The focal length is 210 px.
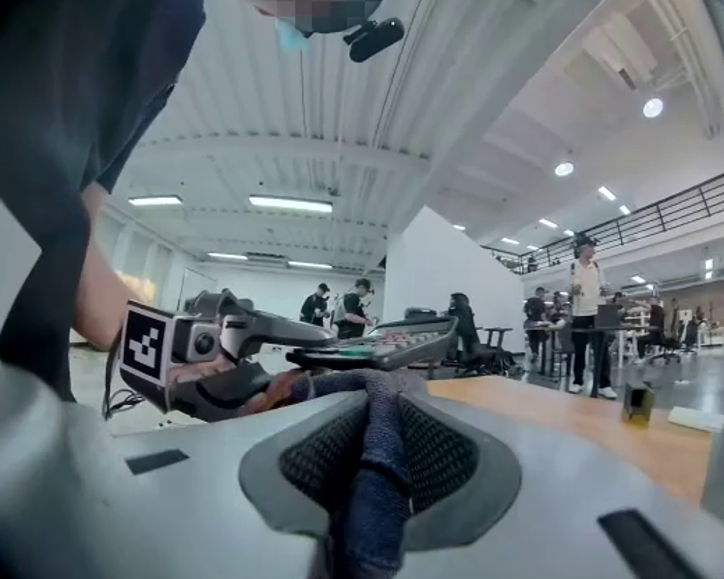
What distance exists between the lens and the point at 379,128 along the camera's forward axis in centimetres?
183.8

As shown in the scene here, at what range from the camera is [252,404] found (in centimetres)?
15.4

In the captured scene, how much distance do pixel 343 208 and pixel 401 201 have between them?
1018 millimetres

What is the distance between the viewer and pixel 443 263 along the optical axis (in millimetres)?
3989

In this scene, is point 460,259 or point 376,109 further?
point 460,259

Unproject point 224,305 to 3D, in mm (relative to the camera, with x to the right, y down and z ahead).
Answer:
(-141, 16, 199)

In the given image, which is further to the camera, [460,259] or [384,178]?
[460,259]

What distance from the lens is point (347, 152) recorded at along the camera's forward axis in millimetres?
2046

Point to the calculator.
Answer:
(386,345)

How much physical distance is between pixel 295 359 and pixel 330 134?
2.49 m

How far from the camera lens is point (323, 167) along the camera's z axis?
2533 mm

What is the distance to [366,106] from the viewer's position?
159.7 centimetres

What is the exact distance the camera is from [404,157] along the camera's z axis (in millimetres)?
2115

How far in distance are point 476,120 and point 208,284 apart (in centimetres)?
544.2

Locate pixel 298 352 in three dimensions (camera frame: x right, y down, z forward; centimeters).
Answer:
(-5.9, 5.8, 18.7)

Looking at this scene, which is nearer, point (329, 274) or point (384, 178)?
point (384, 178)

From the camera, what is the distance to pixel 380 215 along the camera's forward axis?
11.712 ft

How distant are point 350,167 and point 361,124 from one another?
70.0 centimetres
